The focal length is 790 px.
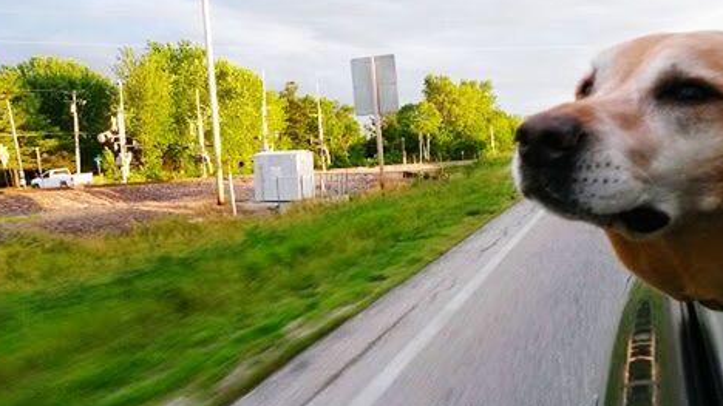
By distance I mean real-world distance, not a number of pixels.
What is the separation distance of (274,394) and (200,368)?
118 cm

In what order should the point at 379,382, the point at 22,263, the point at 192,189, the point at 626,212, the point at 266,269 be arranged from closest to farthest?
the point at 626,212, the point at 379,382, the point at 266,269, the point at 22,263, the point at 192,189

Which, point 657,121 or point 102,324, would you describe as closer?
point 657,121

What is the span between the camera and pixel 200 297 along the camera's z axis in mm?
9095

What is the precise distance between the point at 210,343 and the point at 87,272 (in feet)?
25.6

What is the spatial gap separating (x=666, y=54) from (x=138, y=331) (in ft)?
21.9

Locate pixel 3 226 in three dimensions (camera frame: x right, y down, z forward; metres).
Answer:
(-12.18, 0.79, 27.11)

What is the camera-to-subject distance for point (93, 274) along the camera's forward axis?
43.4ft

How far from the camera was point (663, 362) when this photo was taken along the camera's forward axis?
2001mm

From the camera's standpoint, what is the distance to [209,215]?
2912 centimetres

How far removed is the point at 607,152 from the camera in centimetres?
182

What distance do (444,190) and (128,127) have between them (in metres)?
59.3

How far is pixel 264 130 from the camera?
7914cm

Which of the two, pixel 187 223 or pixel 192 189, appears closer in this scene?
pixel 187 223

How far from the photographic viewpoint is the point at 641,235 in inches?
71.4

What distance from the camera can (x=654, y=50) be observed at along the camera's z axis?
2060mm

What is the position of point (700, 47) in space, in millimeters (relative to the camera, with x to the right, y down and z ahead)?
(829, -382, 1908)

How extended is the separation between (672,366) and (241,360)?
4475 mm

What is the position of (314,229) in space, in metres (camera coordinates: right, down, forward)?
(-0.91, 0.51, 15.28)

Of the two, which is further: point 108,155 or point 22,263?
point 108,155

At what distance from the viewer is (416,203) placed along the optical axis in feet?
68.7

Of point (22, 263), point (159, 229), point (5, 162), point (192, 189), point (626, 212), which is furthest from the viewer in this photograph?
point (5, 162)

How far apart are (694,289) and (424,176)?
37953 mm
